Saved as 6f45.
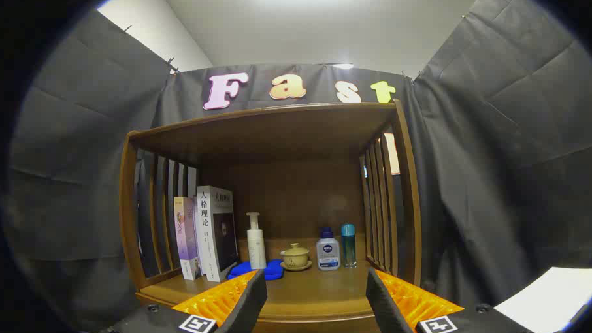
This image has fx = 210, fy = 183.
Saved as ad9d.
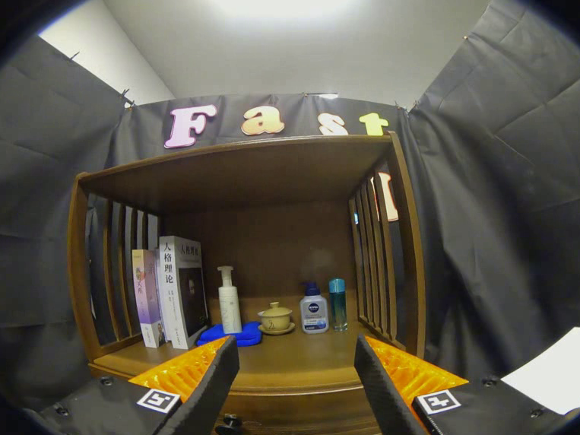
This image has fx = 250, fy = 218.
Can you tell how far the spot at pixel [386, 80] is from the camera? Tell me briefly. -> The spot at pixel [386, 80] sits 2358 millimeters from the camera.
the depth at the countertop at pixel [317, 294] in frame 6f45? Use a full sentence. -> The range from the camera to the countertop at pixel [317, 294] in frame 6f45 is 348 millimeters.
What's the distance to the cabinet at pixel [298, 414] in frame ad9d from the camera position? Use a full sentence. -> The depth of the cabinet at pixel [298, 414] in frame ad9d is 231 millimeters.
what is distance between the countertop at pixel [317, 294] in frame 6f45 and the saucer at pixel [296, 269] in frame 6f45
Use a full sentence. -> A string stretched from the countertop at pixel [317, 294] in frame 6f45 to the saucer at pixel [296, 269] in frame 6f45 would measure 151 millimeters.
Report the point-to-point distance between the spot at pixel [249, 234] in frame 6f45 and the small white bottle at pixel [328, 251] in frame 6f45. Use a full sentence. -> The spot at pixel [249, 234] in frame 6f45 and the small white bottle at pixel [328, 251] in frame 6f45 are 212 millimeters apart.
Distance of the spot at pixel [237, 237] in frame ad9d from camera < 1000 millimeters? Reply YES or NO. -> YES
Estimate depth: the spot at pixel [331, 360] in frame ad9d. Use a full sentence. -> The image puts the spot at pixel [331, 360] in frame ad9d at a depth of 345 millimeters.
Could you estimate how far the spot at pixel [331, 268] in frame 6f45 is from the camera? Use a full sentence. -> The spot at pixel [331, 268] in frame 6f45 sits 488 millimeters from the camera.
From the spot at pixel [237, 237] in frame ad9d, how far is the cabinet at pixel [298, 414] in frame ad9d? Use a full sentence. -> The cabinet at pixel [298, 414] in frame ad9d lies at a distance from the spot at pixel [237, 237] in frame ad9d of about 503 millimeters.
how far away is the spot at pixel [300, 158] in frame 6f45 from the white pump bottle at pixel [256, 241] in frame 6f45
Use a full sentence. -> Between the white pump bottle at pixel [256, 241] in frame 6f45 and the spot at pixel [300, 158] in frame 6f45, the distance is 306 millimeters.
